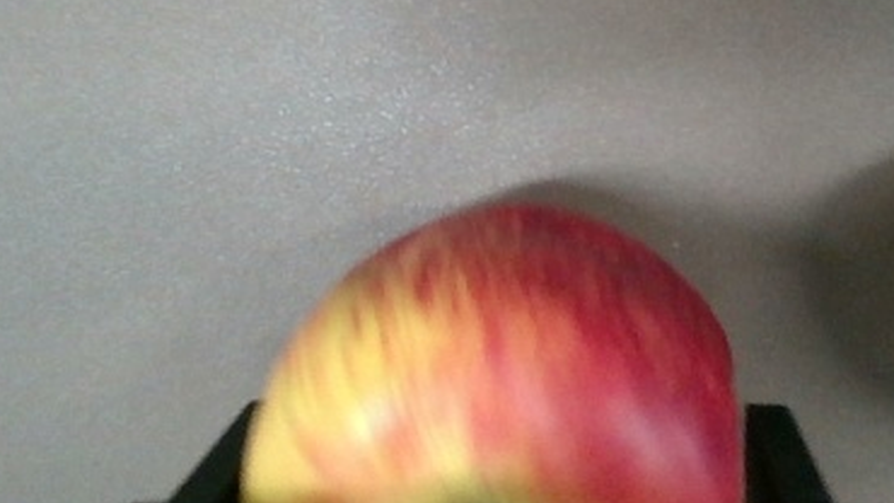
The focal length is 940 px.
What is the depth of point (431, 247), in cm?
12.6
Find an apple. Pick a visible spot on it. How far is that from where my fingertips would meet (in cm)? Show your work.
Where the fingertips would meet: pixel (516, 471), depth ~ 16.4 cm
Apple: pixel (496, 470), depth ~ 10.9 cm
Ahead = object depth - fingertip depth = 10.9 - 16.4 = -5.5 cm
Right of the fingertips ~ 0.1 cm
Down from the fingertips ~ -2.1 cm
Distance = sqrt(ahead**2 + right**2 + down**2) = sqrt((-5.5)**2 + 0.1**2 + (-2.1)**2) = 5.9 cm
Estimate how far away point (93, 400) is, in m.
0.18
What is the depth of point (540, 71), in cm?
17.0
